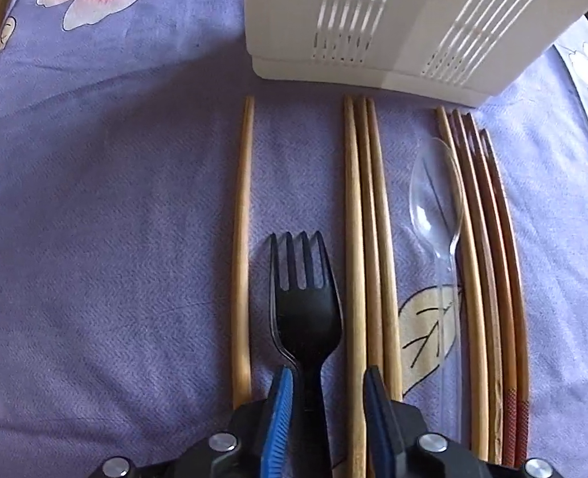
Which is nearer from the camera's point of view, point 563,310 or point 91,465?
point 91,465

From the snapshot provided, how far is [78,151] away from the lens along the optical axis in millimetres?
153

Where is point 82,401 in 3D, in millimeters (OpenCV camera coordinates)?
(-95, 66, 122)

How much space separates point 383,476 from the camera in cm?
6.6

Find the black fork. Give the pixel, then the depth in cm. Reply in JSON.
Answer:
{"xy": [308, 317], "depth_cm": 13.1}

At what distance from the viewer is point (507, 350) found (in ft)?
0.448

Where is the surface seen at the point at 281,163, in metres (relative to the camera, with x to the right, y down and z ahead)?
(-0.006, -0.034, 0.156)

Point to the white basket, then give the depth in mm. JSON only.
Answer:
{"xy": [421, 3], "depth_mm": 109}

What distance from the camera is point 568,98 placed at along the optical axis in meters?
0.195

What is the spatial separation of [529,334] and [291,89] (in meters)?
0.173

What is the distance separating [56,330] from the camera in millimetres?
129

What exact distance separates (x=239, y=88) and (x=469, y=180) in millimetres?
125

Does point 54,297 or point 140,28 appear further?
point 140,28

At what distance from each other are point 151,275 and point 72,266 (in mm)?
42

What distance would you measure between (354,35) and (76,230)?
15.1cm

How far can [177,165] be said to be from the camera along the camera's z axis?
6.03 inches

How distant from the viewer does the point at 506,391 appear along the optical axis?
0.431ft

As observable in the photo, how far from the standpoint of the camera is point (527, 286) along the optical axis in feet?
0.492
